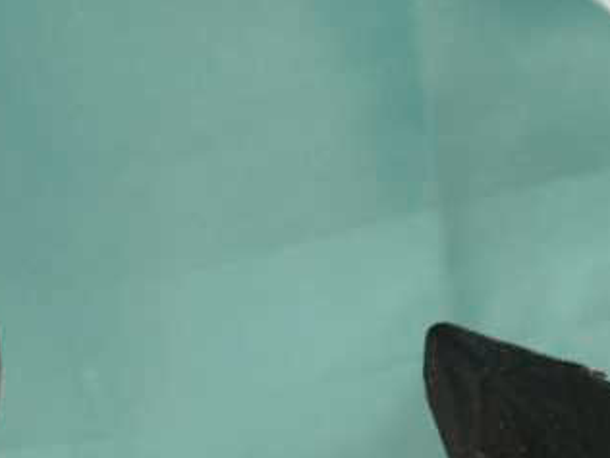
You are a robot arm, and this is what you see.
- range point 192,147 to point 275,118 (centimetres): 3.0
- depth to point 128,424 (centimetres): 46.6
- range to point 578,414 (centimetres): 12.0
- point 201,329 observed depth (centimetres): 45.6
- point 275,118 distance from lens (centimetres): 43.0
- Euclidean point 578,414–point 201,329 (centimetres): 34.3
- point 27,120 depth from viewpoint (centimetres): 41.2
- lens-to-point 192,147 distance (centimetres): 42.8
